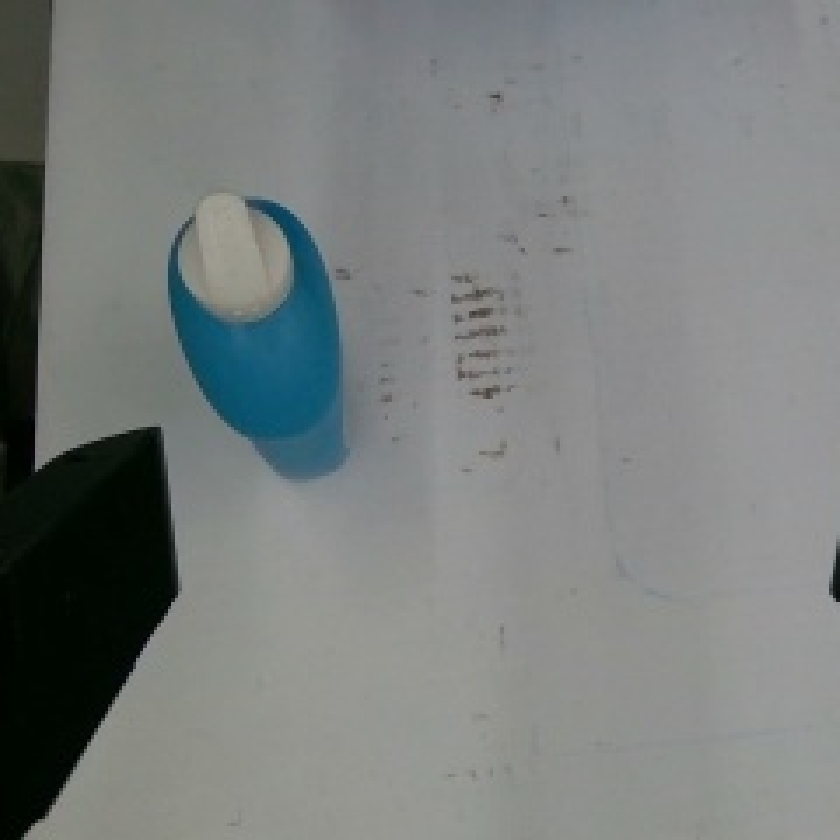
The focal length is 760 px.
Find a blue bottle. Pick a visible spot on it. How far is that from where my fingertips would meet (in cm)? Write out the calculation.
Where the fingertips would meet: pixel (492, 463), depth ≈ 11.2 cm
Blue bottle: pixel (246, 274), depth ≈ 22.6 cm
Ahead = object depth - fingertip depth = 22.6 - 11.2 = 11.4 cm
Right of the fingertips ≈ -6.4 cm
Down from the fingertips ≈ -4.9 cm
Straight-line distance = √(ahead² + right² + down²) = √(11.4² + (-6.4)² + (-4.9)²) = 14.0 cm
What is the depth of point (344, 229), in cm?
43.0
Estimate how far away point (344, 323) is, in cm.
42.1
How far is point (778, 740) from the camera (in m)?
0.395
